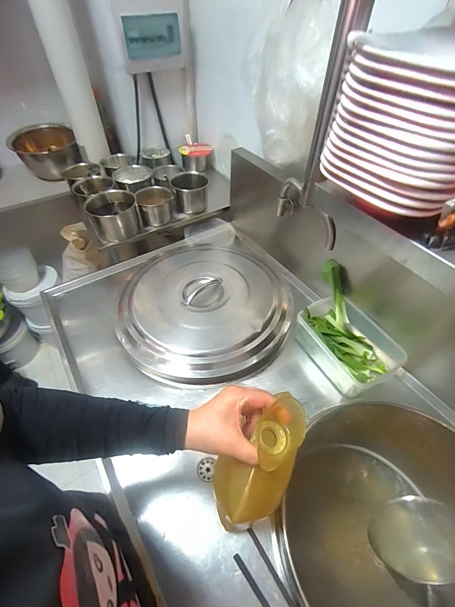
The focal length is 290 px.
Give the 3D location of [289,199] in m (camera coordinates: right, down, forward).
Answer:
(0.157, -0.265, 0.743)

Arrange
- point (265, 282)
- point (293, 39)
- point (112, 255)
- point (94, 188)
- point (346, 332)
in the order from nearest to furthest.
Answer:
point (293, 39) → point (346, 332) → point (265, 282) → point (94, 188) → point (112, 255)

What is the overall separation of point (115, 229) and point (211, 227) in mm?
326

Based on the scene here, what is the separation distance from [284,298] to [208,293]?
19.9cm

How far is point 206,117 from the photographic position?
116.3cm

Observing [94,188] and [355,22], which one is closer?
[355,22]

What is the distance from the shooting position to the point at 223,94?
1050 mm

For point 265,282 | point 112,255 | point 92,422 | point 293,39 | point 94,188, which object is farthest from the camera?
point 112,255

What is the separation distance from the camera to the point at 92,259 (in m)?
1.218

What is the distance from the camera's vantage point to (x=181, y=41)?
1053 millimetres

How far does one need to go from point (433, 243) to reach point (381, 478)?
0.656m

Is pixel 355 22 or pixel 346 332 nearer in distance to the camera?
pixel 355 22

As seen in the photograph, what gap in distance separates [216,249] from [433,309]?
2.001ft

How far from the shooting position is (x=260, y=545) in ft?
1.572

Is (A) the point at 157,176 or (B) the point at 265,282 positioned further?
(A) the point at 157,176

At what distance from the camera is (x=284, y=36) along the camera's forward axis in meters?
0.566

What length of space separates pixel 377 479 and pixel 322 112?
825mm

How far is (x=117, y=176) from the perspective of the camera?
3.256 ft

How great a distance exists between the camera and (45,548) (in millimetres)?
202

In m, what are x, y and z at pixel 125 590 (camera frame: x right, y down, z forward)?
(-0.099, 0.278, 0.282)

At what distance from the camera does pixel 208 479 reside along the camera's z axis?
1.768 feet

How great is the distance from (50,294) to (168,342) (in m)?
0.404

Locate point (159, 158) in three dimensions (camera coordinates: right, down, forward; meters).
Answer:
(-0.267, -0.567, 1.139)
